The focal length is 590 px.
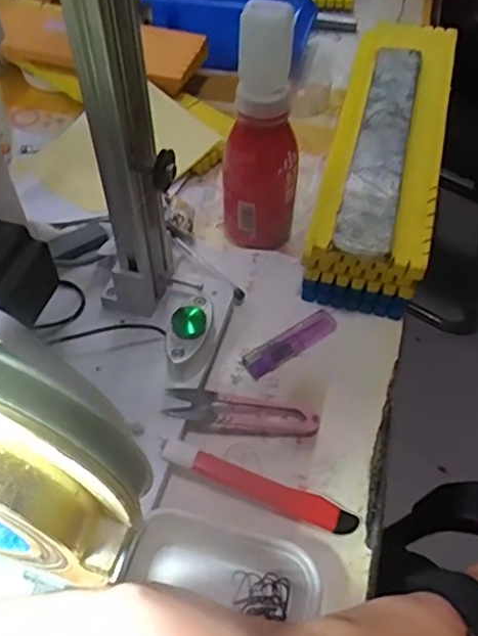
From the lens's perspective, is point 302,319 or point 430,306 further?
point 430,306

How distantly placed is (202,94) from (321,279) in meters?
0.331

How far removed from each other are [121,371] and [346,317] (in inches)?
7.13

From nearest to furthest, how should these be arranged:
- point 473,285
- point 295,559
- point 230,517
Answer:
1. point 295,559
2. point 230,517
3. point 473,285

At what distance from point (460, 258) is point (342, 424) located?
3.483ft

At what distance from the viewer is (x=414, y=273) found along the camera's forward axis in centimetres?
43.1

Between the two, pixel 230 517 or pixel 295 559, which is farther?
pixel 230 517

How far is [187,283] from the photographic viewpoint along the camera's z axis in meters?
0.460

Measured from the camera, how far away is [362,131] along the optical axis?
507 mm

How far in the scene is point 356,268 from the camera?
1.453ft

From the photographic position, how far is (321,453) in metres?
0.398

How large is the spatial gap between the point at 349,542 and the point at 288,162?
10.95 inches

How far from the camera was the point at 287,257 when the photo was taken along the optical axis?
1.669 feet

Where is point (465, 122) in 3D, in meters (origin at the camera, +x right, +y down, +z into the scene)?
(0.386, -0.335, 1.028)

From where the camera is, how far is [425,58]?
598 mm

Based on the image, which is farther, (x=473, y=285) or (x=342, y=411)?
(x=473, y=285)

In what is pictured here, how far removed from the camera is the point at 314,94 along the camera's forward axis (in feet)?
2.161

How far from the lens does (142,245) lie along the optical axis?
396 millimetres

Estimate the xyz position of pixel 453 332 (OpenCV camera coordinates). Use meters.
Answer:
(0.495, 0.034, 1.391)

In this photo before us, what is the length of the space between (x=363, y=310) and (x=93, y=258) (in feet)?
0.718

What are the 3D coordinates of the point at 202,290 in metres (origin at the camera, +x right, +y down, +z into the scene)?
(-0.029, -0.021, 0.456)

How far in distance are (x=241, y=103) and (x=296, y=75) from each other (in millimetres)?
272

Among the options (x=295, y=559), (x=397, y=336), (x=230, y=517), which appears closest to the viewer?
(x=295, y=559)
